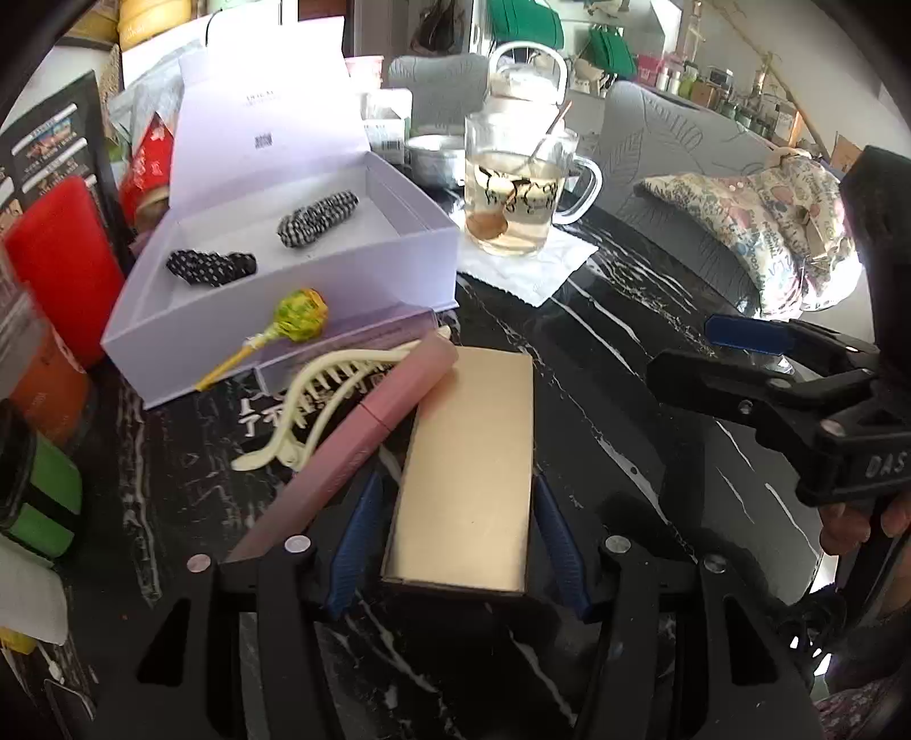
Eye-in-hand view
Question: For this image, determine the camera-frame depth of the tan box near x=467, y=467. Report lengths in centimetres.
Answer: 12.3 cm

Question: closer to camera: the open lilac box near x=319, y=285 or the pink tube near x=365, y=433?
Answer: the pink tube

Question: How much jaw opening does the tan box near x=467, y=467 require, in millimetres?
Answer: 46 mm

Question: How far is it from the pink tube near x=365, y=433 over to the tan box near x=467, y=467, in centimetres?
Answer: 3.9 cm

